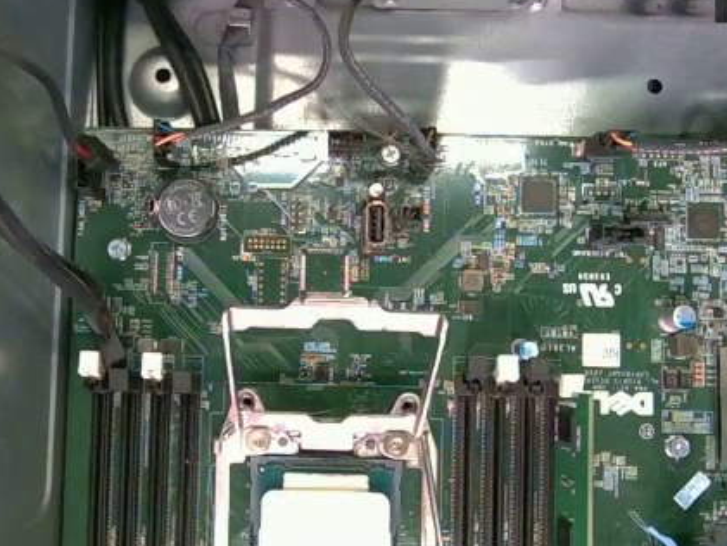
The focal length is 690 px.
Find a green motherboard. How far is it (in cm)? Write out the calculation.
Position in the image: (584, 280)
Endpoints: (66, 420), (721, 431)
Apparent span = sqrt((721 - 66)**2 + (431 - 420)**2) = 655 px
True span ~ 22.5 cm
Distance = focal length * true span / apparent span = 690 * 22.5 / 655 = 23.7 cm
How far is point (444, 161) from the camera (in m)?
0.239
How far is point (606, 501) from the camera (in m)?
0.231
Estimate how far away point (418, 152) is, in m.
0.237
